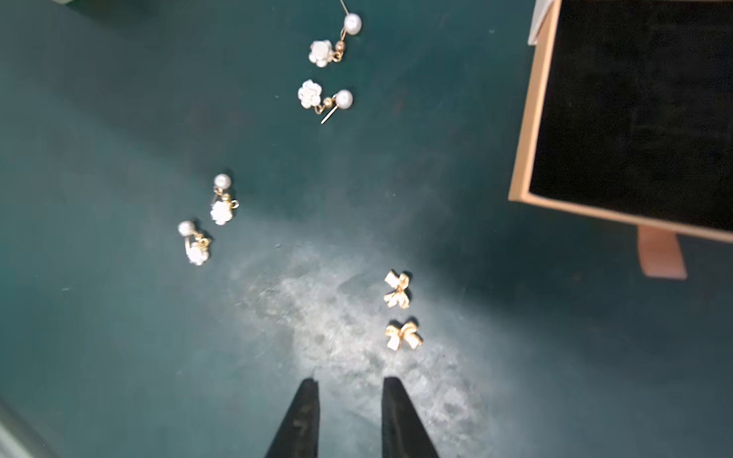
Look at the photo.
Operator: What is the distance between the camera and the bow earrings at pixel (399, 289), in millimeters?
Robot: 158 mm
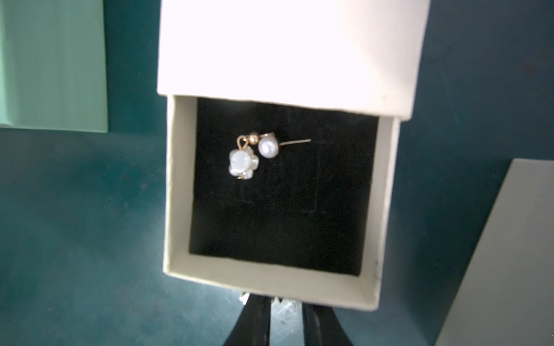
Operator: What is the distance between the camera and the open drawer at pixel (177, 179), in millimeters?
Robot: 74 mm
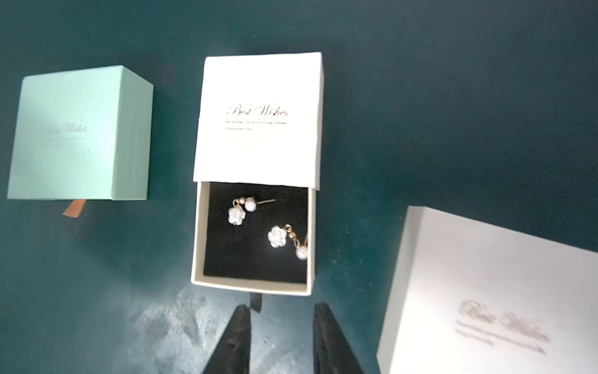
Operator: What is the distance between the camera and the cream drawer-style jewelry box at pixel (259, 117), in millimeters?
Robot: 175 mm
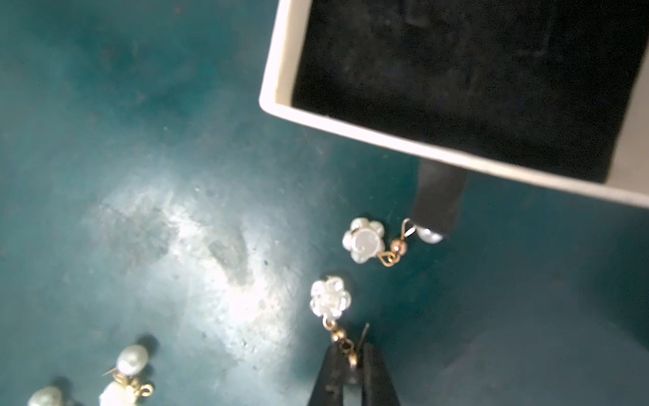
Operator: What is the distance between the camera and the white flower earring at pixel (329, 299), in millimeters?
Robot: 98 mm
